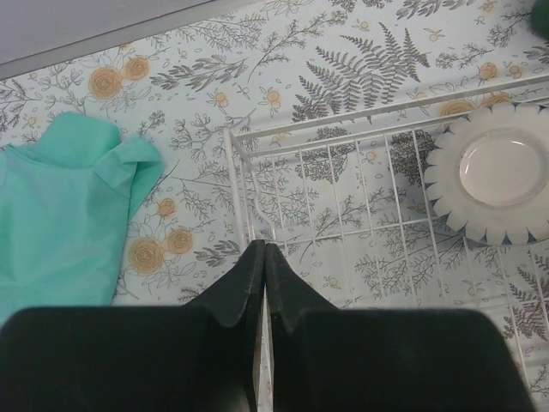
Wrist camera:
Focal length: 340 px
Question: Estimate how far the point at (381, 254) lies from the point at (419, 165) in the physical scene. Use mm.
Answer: ~99 millimeters

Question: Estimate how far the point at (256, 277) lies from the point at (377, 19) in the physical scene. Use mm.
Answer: ~363 millimeters

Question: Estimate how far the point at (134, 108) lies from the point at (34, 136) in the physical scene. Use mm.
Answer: ~123 millimeters

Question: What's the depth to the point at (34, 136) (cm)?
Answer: ~38.5 centimeters

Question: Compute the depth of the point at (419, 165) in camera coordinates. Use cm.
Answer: ~34.3 centimeters

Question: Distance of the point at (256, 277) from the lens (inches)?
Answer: ~4.0 inches

